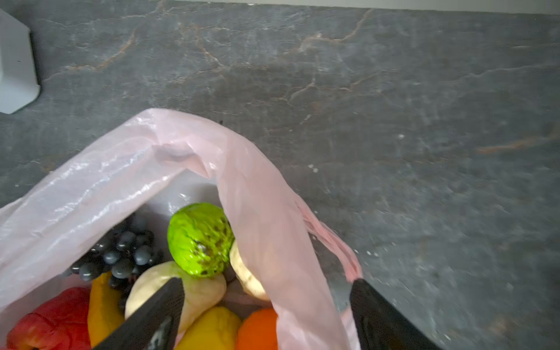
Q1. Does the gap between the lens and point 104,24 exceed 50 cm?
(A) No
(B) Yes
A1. A

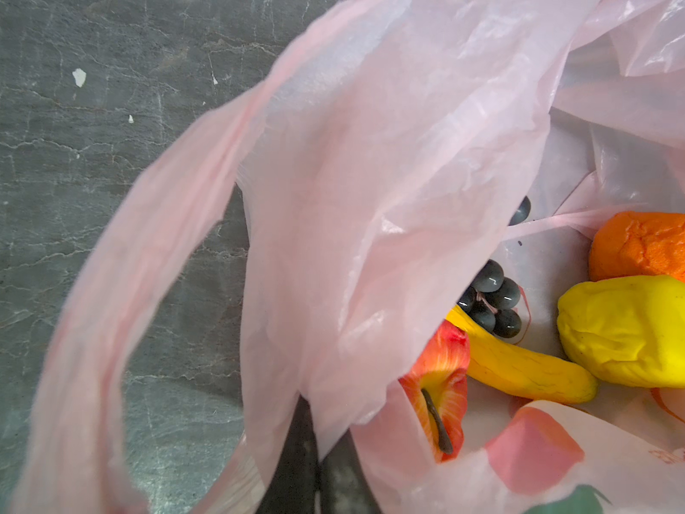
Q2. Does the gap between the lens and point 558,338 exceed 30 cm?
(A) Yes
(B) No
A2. B

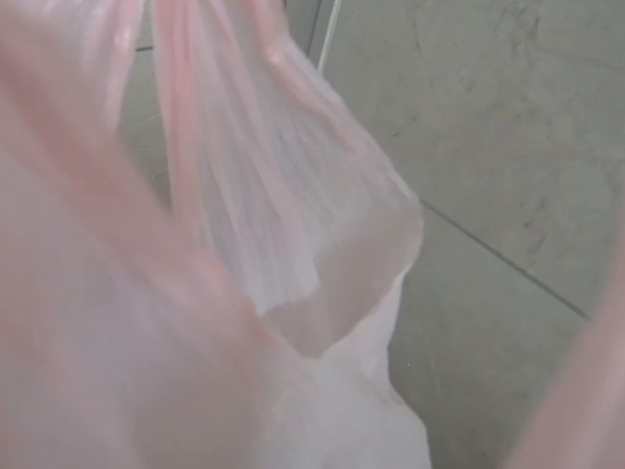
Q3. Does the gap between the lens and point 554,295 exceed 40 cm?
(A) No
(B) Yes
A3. A

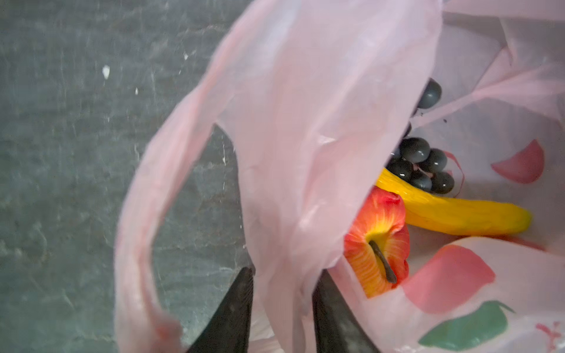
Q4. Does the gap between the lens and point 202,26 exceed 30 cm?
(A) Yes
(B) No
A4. B

